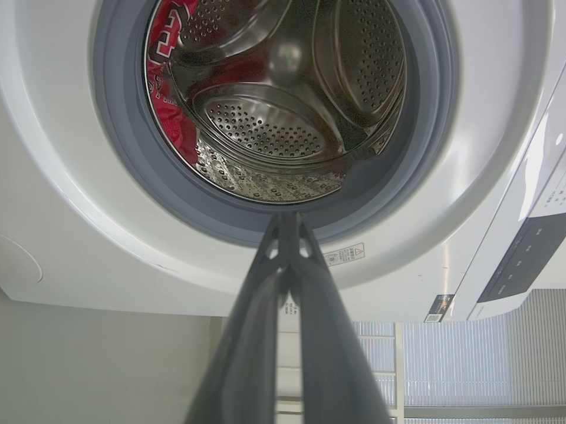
### How far into the scene is pixel (517,299), counting from the camera?
About 41.8 cm from the camera.

### What's the distance between pixel (187,380) and pixel (517,299)?
Looks like 131.4 cm.

### From the camera, how far is pixel (231,251)?
Estimated at 40.3 cm.

### How far apart are pixel (408,244) and pixel (181,345) in real space, point to point?
About 116.2 cm, straight-line.

### Estimate how far from the lens pixel (187,380) is.
Its depth is about 129.3 cm.

### Work out which of pixel (152,133) and pixel (181,345) is closer to the camera.
Looks like pixel (152,133).

### How far is pixel (66,156) from where the picture was taken?
I'd say 33.3 cm.

